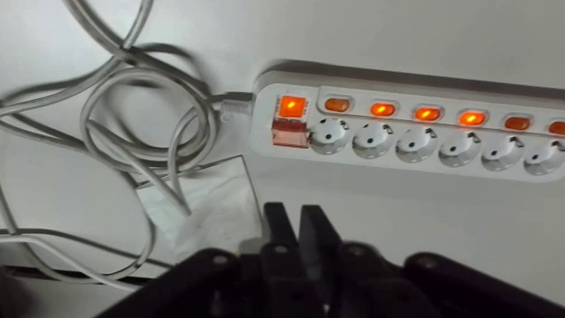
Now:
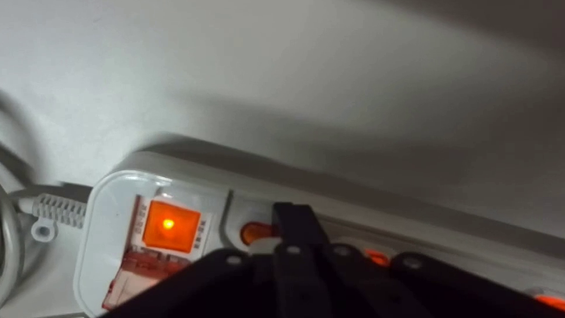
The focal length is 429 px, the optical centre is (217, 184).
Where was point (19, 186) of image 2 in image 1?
[205, 97]
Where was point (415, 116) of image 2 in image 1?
[407, 31]
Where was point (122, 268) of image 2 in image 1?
[272, 128]
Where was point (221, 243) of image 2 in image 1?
[316, 111]
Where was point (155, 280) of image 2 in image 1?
[287, 131]
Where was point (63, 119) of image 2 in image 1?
[225, 60]
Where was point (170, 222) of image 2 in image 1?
[291, 104]
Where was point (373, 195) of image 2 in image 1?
[386, 75]
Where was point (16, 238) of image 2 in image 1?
[214, 122]
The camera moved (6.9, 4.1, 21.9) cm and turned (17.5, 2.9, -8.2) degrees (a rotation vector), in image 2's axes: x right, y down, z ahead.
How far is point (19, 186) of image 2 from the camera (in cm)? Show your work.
In image 1: (205, 97)
Lens distortion: small
Corrected for the turn = (205, 97) rotated by (-17.5, -2.9, 8.2) degrees = (187, 227)
Shift in x = 187 - 19 = 168 px
Pixels from centre = 187 - 217 = -30 px
Depth = (focal length * move right - pixels from centre * move ahead) / shift = (429 * 6.9 - (-30) * 21.9) / 168 = (2960.1 - (-657)) / 168 = 3617.1 / 168 = 21.5 cm
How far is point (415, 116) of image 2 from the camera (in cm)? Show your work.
In image 1: (407, 31)
Lens distortion: small
Corrected for the turn = (407, 31) rotated by (-17.5, -2.9, 8.2) degrees = (382, 194)
Shift in y = 194 - 116 = 78 px
Pixels from centre = 194 - 184 = 10 px
Depth = (focal length * move down - pixels from centre * move ahead) / shift = (429 * 4.1 - 10 * 21.9) / 78 = (1758.9 - 219) / 78 = 1539.9 / 78 = 19.7 cm
